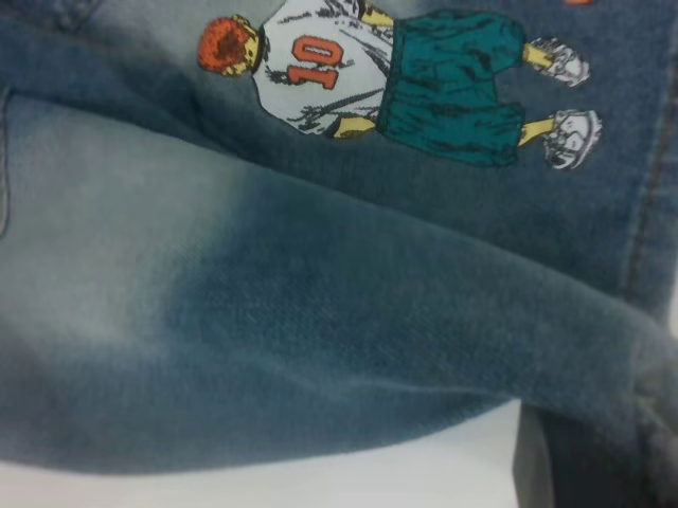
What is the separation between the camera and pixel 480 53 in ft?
0.886

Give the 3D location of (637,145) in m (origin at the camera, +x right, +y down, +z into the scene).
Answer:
(0.120, -0.045, 0.257)

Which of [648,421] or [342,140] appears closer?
[648,421]

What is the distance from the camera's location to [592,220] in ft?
0.829

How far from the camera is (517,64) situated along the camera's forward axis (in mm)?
268

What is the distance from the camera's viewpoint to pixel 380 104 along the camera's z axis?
274 millimetres

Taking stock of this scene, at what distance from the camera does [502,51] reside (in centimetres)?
26.9

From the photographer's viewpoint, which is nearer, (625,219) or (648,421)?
(648,421)

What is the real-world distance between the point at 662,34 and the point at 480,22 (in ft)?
0.234

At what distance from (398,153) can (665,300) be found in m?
0.118

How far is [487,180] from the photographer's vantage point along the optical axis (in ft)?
0.862

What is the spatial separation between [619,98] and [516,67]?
42mm

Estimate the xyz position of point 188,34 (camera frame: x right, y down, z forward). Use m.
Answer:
(-0.065, -0.101, 0.289)

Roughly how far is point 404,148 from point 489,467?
5.48 inches

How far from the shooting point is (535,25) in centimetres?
26.7

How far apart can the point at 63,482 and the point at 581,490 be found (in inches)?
10.65

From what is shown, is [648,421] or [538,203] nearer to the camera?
[648,421]

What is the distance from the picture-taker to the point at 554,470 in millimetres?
95

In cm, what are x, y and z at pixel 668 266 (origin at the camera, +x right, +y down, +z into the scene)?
(12.8, 0.3, 24.9)

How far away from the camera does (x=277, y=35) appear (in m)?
0.283

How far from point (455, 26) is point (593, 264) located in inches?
4.46
